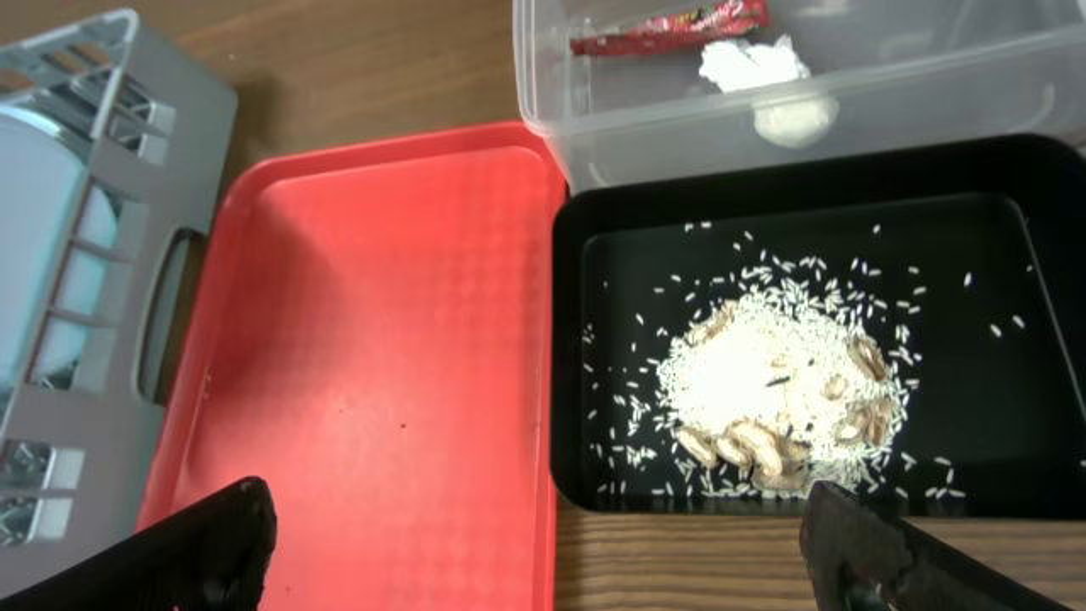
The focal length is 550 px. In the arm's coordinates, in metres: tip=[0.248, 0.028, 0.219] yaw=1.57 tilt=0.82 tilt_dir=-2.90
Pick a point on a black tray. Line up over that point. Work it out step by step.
Black tray: at (974, 204)
Spot straight below the gripper: (644, 512)
Offset right in the picture ≈ 0.196 m
Offset up in the picture ≈ 0.164 m
Picture right, in the arm's axes = (cos(yaw), sin(yaw)) = (cos(1.57), sin(1.57)) = (0.001, 1.000)
Picture up, in the arm's axes = (-sin(yaw), cos(yaw)) = (-1.000, 0.001)
Move = offset right * picture right + offset up * picture up = 0.196 * (0.001, 1.000) + 0.164 * (-1.000, 0.001) = (-0.164, 0.196) m
New position = tip + move = (0.248, 0.028) + (-0.164, 0.196) = (0.084, 0.224) m
Length of the move = sqrt((-0.164)^2 + 0.196^2) = 0.256 m
Lined up to begin with (within 0.02 m)? 0.256 >= 0.02, so no
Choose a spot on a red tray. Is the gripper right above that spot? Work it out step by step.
Red tray: at (360, 392)
Spot straight below the gripper: (644, 512)
Offset right in the picture ≈ -0.188 m
Offset up in the picture ≈ 0.076 m
Picture right, in the arm's axes = (cos(yaw), sin(yaw)) = (cos(1.57), sin(1.57)) = (0.001, 1.000)
Picture up, in the arm's axes = (-sin(yaw), cos(yaw)) = (-1.000, 0.001)
Move = offset right * picture right + offset up * picture up = -0.188 * (0.001, 1.000) + 0.076 * (-1.000, 0.001) = (-0.076, -0.188) m
New position = tip + move = (0.248, 0.028) + (-0.076, -0.188) = (0.172, -0.160) m
Length of the move = sqrt((-0.076)^2 + (-0.188)^2) = 0.203 m
Lined up (within 0.02 m)? 0.203 >= 0.02, so no
